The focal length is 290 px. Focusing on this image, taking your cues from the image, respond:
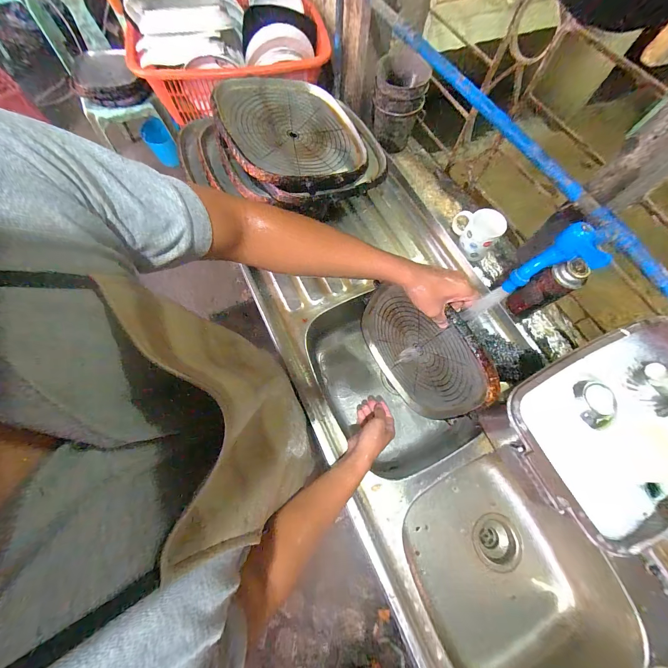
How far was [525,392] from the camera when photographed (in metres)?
0.43

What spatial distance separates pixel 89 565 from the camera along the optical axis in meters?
0.15

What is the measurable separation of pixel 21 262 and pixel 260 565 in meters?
0.40

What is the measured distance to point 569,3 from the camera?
0.47 m

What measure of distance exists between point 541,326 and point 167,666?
2.644 ft

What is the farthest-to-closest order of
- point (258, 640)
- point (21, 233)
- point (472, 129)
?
point (258, 640), point (472, 129), point (21, 233)

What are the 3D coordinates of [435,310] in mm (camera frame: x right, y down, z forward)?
(159, -37, 455)

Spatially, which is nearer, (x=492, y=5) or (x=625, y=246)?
(x=625, y=246)

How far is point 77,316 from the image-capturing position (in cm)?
18.4

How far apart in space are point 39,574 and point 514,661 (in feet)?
2.75

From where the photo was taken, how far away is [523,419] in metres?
0.42

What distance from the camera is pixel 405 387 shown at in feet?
2.32

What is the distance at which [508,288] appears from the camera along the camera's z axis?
40.0 centimetres

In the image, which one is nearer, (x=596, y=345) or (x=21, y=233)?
(x=21, y=233)

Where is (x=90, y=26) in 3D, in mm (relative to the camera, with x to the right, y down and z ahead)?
(-1092, -1380, 1306)

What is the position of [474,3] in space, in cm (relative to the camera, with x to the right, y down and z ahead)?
(53.1, -125.5, 110.2)

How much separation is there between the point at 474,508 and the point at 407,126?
100.2cm

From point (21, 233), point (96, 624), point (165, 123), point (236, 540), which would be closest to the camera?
point (96, 624)

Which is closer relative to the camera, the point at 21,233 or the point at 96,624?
the point at 96,624

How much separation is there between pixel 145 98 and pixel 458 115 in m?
1.48

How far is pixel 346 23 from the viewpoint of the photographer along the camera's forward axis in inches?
27.47

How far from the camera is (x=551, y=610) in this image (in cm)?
60.5

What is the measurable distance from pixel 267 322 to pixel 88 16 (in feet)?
5.73
